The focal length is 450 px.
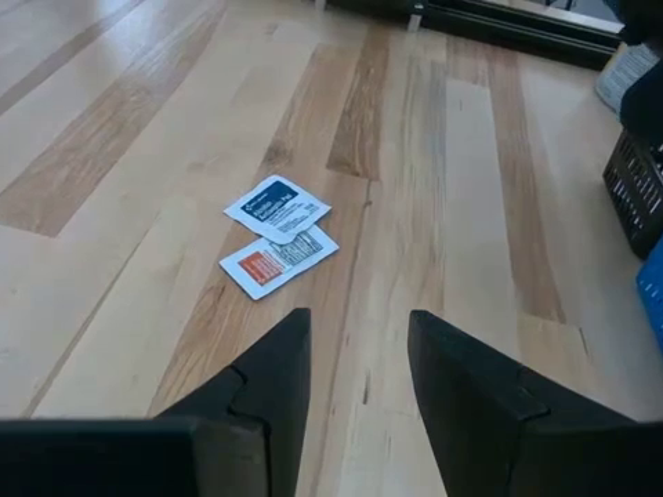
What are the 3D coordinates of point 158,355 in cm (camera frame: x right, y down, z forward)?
(-8.2, 5.1, 20.8)

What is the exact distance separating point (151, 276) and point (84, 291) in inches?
1.28

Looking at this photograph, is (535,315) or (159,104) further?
(159,104)

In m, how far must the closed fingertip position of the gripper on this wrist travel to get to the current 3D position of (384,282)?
0.153

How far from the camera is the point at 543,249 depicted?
0.304m

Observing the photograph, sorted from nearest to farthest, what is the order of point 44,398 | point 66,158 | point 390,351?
point 44,398 → point 390,351 → point 66,158

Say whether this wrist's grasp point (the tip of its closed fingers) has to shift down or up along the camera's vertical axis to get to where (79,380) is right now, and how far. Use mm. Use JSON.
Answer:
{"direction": "down", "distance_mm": 40}

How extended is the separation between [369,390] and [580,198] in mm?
243

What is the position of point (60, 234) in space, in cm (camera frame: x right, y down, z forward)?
(-15.1, -0.8, 24.3)

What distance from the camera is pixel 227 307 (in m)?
0.232

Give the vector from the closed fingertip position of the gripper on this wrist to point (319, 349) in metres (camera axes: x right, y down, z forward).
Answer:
(-0.013, 0.032, 0.116)

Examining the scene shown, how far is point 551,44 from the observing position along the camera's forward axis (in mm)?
506

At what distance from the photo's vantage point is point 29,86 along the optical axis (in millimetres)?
321

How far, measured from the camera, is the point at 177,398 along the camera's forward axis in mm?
197

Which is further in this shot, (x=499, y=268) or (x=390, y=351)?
(x=499, y=268)

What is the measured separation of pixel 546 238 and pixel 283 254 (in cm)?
18.3

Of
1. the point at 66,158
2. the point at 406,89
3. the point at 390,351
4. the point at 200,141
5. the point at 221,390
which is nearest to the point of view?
the point at 221,390

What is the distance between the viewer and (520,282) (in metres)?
0.280

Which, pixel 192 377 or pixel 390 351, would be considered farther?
pixel 390 351

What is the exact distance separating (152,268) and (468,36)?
0.448 meters

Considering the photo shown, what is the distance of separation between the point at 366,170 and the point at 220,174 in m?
0.104

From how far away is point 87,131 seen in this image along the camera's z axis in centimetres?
30.0

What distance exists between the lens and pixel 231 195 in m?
0.285

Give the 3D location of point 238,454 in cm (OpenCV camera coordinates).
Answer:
(-1.0, 2.1, 4.5)

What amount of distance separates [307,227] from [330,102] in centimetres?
14.7

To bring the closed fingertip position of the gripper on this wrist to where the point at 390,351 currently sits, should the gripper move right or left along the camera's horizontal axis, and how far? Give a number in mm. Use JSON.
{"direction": "right", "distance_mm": 23}

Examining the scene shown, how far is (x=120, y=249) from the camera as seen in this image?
243 mm
